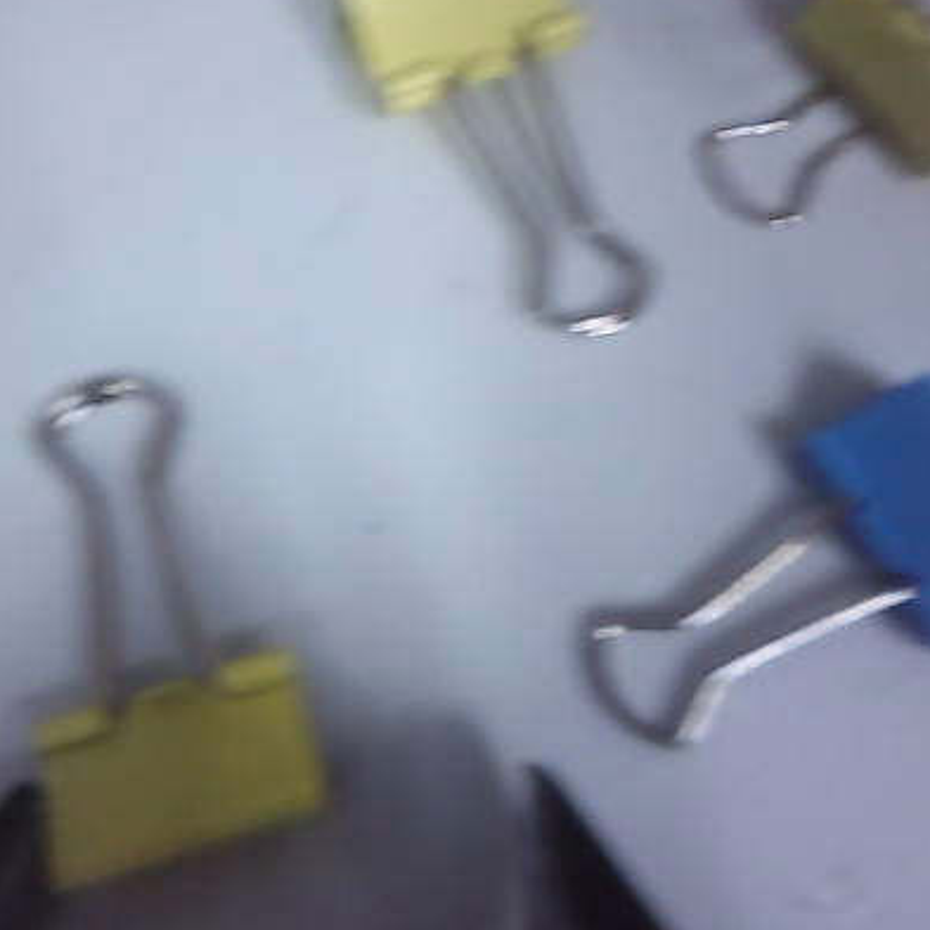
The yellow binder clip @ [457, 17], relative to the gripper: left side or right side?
Right.
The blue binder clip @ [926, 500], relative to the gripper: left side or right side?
Right.
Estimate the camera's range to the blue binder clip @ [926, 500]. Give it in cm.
10.7 cm.
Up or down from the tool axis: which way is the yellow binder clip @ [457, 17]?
Up.
